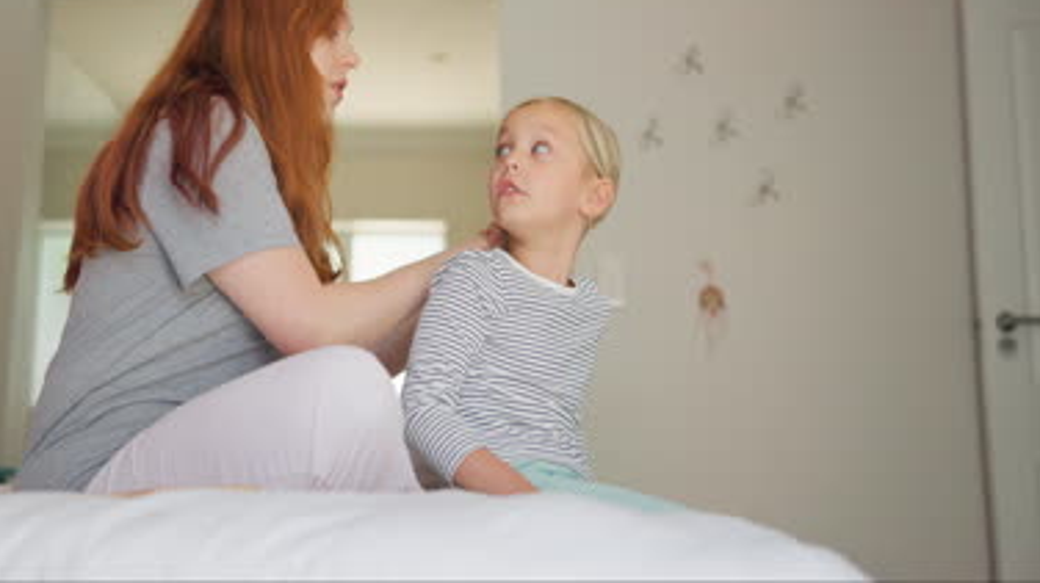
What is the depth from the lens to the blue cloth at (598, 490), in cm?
136.5
